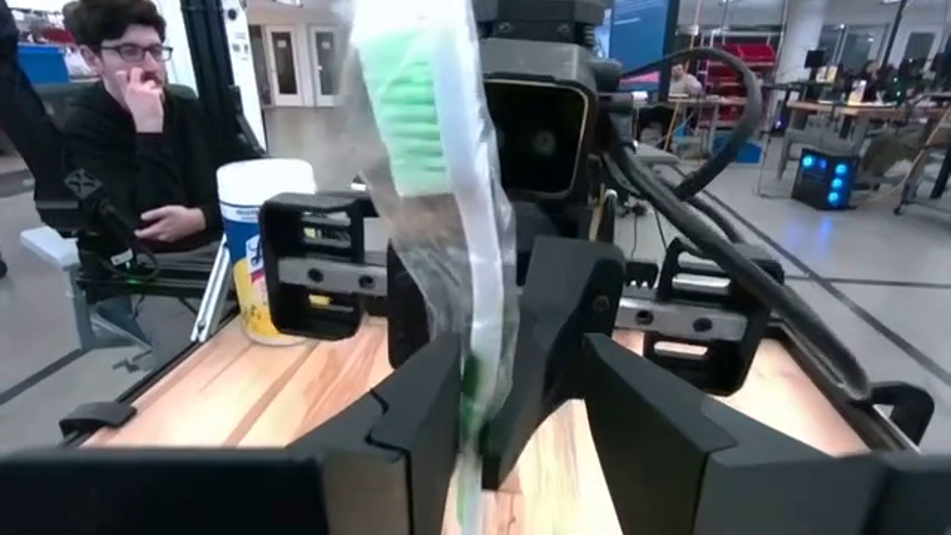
1. Relative move from jaws to the toothbrush? Use centimeters. Number only. Positive means right and down and forward.
[-2.1, -6.1, -0.3]
